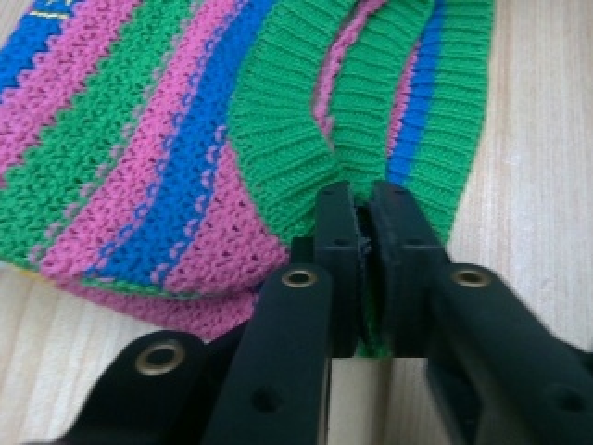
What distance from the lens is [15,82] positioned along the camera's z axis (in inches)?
4.28

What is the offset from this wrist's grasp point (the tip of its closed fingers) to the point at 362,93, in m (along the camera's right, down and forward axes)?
(-0.001, -0.039, 0.003)

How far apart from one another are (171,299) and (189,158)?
0.109ft

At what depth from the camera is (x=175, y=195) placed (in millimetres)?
96

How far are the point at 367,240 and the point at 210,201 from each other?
0.122 ft

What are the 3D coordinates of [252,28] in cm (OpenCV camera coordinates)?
(-1.2, -5.5, 11.5)

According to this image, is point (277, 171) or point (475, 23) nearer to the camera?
point (277, 171)

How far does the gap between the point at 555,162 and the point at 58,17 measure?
0.488 feet

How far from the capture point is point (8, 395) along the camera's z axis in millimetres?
113

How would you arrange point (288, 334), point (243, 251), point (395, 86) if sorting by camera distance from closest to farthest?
point (288, 334)
point (243, 251)
point (395, 86)

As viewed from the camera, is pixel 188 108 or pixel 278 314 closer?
pixel 278 314

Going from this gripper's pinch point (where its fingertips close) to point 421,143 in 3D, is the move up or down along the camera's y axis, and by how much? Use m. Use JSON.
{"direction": "up", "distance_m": 0.023}

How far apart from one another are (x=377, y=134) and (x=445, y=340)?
0.190ft

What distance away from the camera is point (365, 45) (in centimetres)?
12.1

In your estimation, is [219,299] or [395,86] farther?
[395,86]

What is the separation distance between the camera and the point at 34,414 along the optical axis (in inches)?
4.34

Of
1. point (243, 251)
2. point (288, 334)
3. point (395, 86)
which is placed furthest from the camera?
point (395, 86)

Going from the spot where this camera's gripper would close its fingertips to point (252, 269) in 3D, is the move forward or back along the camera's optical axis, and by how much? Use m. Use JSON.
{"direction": "back", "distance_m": 0.019}

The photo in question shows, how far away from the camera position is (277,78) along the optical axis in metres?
0.108

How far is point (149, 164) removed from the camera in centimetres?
9.9

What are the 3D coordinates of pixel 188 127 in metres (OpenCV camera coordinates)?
(-0.027, -0.024, 0.102)

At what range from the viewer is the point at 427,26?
0.444 feet

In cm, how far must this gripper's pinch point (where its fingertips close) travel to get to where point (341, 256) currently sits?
3.3

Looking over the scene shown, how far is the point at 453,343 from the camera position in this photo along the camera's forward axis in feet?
0.211

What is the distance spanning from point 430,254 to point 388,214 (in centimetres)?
1.5

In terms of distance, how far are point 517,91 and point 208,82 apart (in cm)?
9.5

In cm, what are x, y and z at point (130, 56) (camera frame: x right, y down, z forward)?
(-4.5, -4.5, 11.3)
